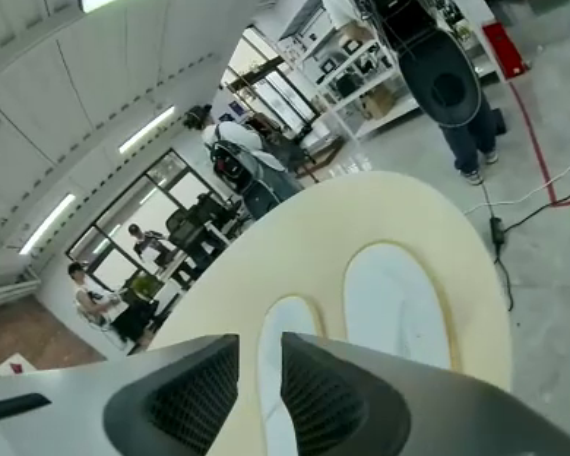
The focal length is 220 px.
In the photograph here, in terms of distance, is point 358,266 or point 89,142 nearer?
point 358,266

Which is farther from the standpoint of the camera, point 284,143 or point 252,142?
point 284,143

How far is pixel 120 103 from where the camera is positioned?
2406 mm

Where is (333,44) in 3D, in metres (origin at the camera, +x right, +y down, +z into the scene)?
(0.685, -2.323, 2.335)

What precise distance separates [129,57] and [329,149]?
3271mm

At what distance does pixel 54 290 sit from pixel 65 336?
991mm

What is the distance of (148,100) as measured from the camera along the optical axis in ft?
9.19

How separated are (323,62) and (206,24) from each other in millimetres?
1875

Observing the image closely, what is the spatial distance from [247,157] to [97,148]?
8.547ft

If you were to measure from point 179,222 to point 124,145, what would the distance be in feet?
5.69

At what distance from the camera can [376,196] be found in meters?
0.40

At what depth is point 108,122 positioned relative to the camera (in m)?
2.46

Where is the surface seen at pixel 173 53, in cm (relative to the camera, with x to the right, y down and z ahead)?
(-158.5, -260.3, 249.0)

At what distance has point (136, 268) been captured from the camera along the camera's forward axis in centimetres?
413.2

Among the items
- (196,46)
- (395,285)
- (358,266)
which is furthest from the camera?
(196,46)

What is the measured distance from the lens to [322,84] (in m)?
2.60

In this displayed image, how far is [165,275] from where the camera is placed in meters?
2.42

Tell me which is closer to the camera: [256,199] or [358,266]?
[358,266]

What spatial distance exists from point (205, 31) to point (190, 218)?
2.96m

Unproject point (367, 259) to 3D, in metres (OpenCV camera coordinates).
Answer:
(0.117, 0.044, 0.306)

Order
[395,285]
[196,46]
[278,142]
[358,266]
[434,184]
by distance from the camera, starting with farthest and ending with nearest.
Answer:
[196,46]
[278,142]
[434,184]
[358,266]
[395,285]

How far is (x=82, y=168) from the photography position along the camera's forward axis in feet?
8.76

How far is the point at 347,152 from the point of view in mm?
3262
